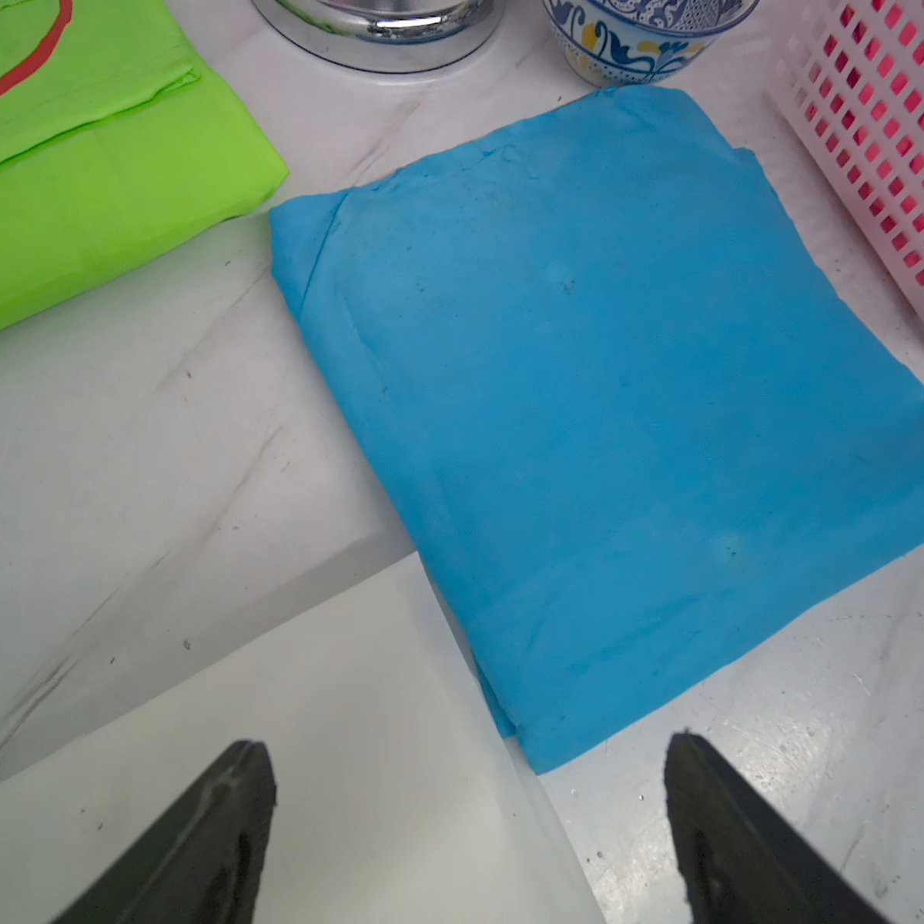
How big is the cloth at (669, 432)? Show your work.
Physical size ≈ 23.6 cm
Opposite edges: (491, 134), (784, 624)
Size in the image = √((784 − 491)² + (624 − 134)²) = 571 px
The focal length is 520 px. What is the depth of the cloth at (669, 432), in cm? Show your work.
Distance from the camera = focal length × physical size ÷ size in the image = 520 × 23.6 ÷ 571 = 21.5 cm
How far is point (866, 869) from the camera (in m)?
0.192
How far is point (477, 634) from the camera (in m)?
0.179
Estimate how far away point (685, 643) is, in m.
0.186
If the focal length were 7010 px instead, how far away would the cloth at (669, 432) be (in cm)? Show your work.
Distance from the camera = focal length × physical size ÷ size in the image = 7010 × 23.6 ÷ 571 = 289.7 cm
